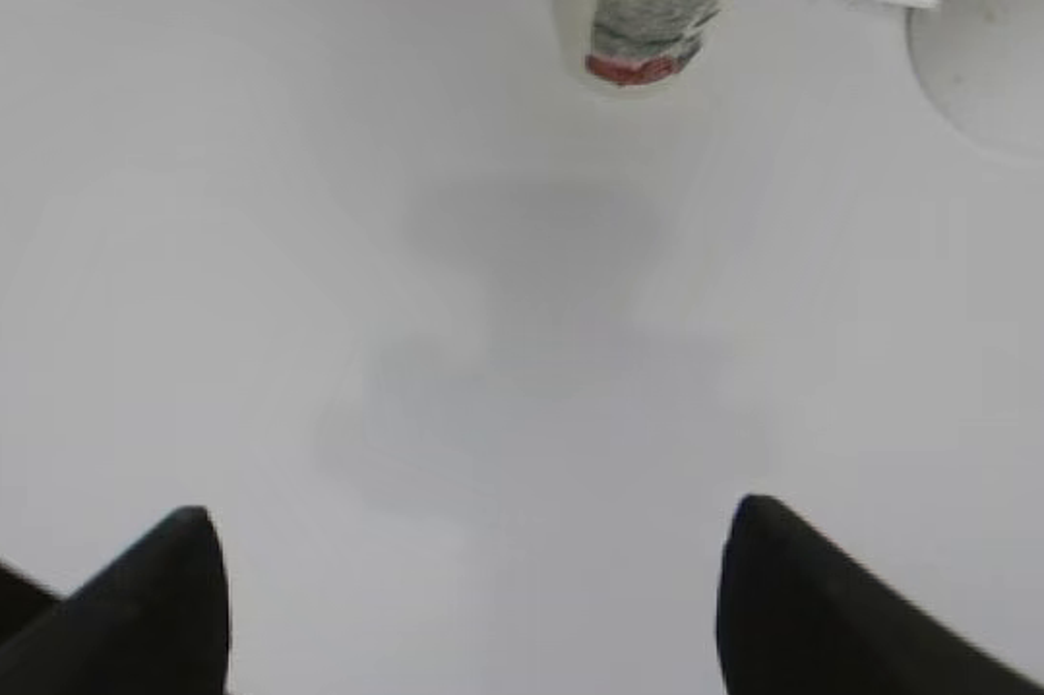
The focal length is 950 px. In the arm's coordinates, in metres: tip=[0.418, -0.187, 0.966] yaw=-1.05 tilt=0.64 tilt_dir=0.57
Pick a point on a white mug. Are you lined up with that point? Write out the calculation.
White mug: at (1010, 22)
Spot straight below the gripper: (490, 582)
Offset right in the picture ≈ 0.157 m
Offset up in the picture ≈ 0.163 m
Picture right, in the arm's axes = (cos(yaw), sin(yaw)) = (cos(-1.05), sin(-1.05)) = (0.498, -0.867)
Picture up, in the arm's axes = (-sin(yaw), cos(yaw)) = (0.867, 0.498)
Move = offset right × picture right + offset up × picture up = 0.157 × (0.498, -0.867) + 0.163 × (0.867, 0.498) = (0.220, -0.055) m
Goal = tip + move = (0.418, -0.187) + (0.220, -0.055) = (0.638, -0.242) m
Length of the move = √(0.220² + (-0.055)²) = 0.227 m
Lined up (within 0.02 m)? 0.227 ≥ 0.02, so no
